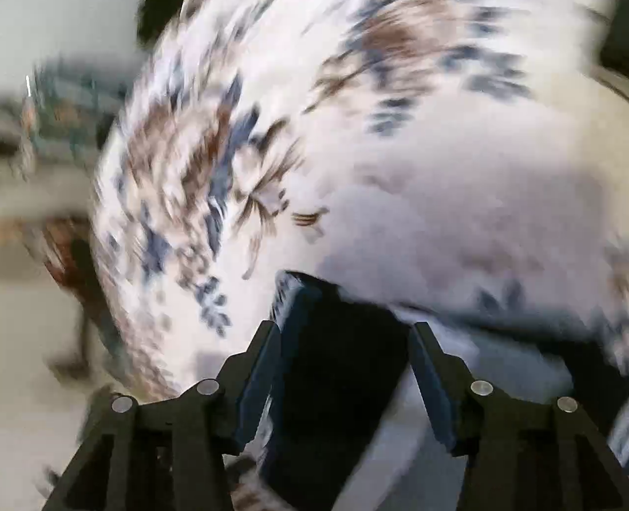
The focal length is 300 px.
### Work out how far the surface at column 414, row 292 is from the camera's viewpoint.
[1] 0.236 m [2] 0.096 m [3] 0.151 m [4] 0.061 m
1

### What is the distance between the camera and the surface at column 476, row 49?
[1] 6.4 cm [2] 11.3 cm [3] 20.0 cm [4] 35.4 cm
3

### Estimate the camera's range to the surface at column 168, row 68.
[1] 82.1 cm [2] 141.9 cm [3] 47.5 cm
3

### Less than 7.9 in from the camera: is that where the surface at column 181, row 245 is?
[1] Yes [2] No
2

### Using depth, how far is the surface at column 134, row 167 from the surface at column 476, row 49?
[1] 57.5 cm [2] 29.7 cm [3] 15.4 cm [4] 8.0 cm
1

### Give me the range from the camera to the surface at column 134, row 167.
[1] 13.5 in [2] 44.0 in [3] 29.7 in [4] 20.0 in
4

